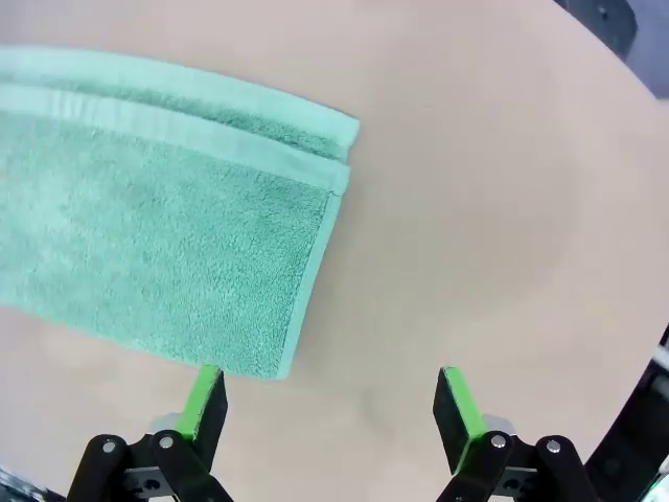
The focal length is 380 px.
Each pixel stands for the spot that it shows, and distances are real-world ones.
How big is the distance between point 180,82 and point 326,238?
0.13m

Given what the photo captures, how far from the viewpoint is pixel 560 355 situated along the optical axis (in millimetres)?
299

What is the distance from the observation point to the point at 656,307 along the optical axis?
312mm

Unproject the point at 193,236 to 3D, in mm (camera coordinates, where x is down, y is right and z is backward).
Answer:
(-14, -88, -223)

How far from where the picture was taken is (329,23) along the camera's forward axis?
0.20m

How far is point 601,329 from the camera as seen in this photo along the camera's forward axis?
0.30 m

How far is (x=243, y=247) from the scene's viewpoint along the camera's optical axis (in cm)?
23.0

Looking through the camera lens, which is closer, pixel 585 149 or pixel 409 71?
pixel 409 71

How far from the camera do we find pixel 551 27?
21.0 cm

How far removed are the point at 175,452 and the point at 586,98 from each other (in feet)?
1.08

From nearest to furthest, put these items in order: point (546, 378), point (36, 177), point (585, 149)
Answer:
point (36, 177) → point (585, 149) → point (546, 378)

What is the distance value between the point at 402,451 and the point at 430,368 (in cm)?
9.1

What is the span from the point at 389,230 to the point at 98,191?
0.621 feet

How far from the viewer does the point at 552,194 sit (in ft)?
0.82

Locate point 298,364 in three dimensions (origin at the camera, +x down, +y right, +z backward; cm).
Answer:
(7.4, -2.6, -26.1)

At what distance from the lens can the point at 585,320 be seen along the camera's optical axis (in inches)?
11.52

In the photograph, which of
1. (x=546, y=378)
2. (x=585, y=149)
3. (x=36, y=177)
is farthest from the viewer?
(x=546, y=378)

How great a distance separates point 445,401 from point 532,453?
39 millimetres

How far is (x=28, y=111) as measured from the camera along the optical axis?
0.588ft

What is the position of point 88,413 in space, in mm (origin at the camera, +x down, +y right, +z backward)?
(130, -209, -252)

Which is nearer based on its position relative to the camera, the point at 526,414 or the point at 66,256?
the point at 66,256

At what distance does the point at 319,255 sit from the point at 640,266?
31.5cm

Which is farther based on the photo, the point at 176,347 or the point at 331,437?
the point at 331,437
